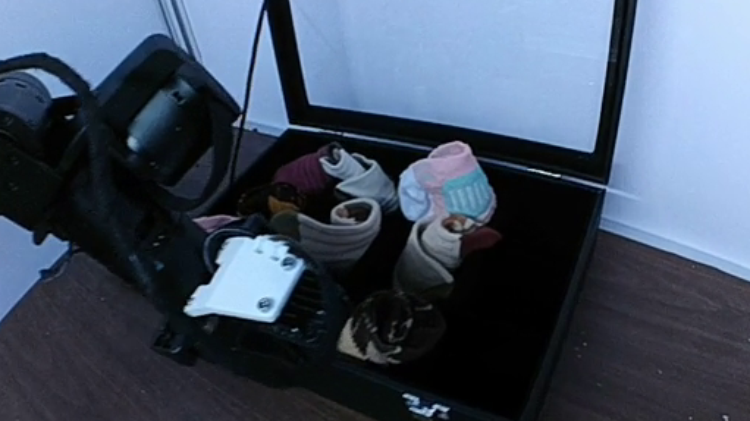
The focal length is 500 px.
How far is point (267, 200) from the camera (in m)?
0.437
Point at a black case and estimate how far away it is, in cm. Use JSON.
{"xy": [483, 383], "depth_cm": 36.2}
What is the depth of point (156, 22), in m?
0.601
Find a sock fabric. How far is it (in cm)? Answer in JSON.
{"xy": [395, 327], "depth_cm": 34.6}
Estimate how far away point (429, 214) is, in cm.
41.3
